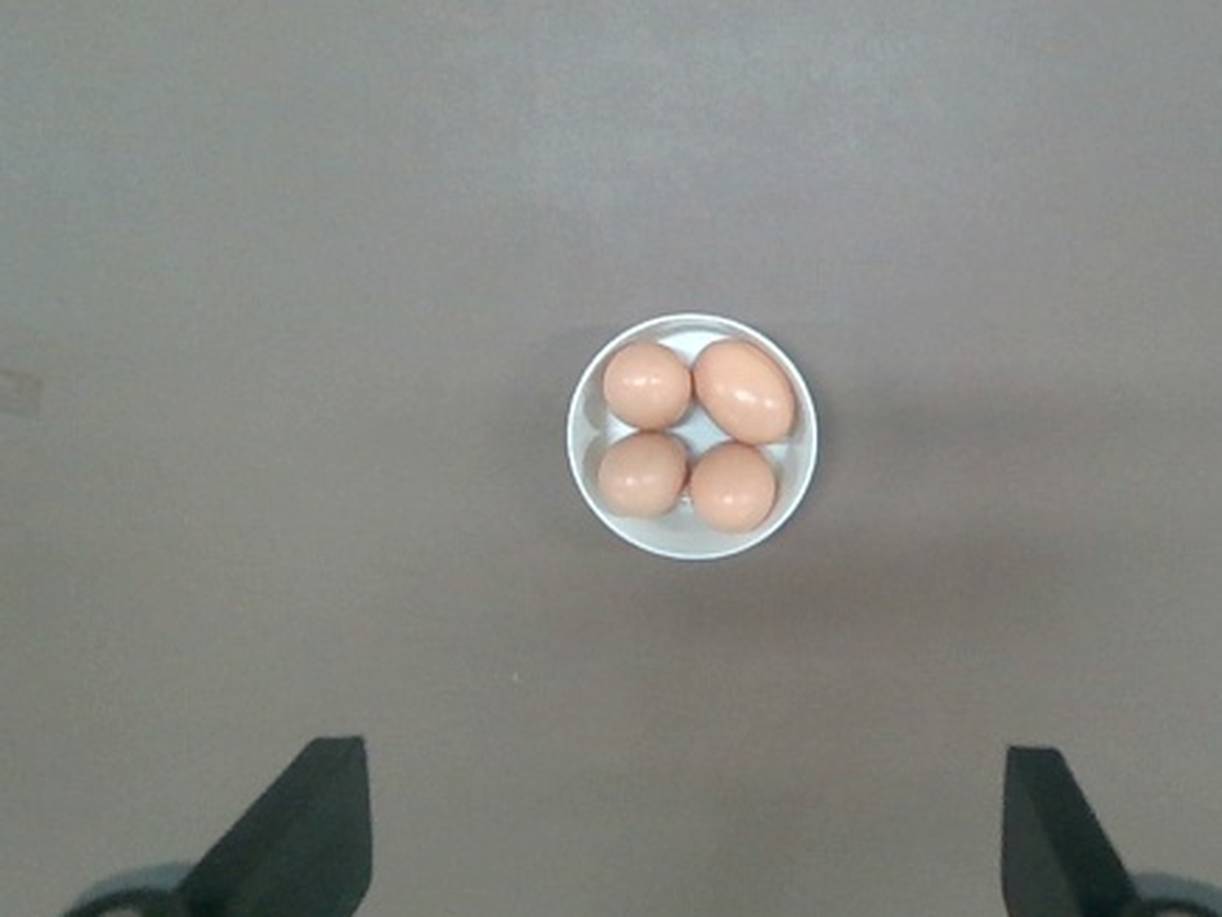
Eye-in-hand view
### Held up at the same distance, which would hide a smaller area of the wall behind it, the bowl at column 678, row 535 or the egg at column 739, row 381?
the egg

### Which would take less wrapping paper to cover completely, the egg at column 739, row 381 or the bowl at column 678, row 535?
the egg

